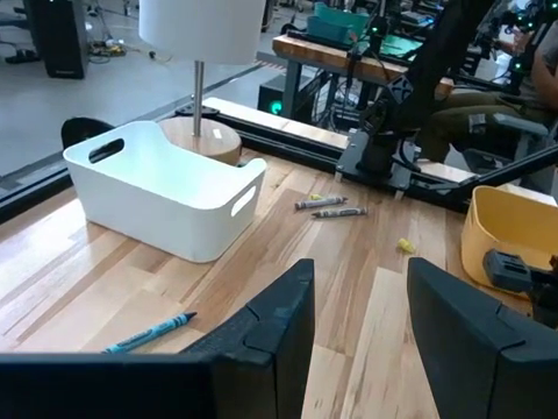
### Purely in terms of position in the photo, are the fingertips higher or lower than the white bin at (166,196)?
lower

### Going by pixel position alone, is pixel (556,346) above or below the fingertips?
below

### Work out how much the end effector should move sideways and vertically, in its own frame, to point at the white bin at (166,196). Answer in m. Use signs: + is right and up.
(-0.176, -0.058)

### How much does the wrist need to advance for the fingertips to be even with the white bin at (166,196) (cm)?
26.5

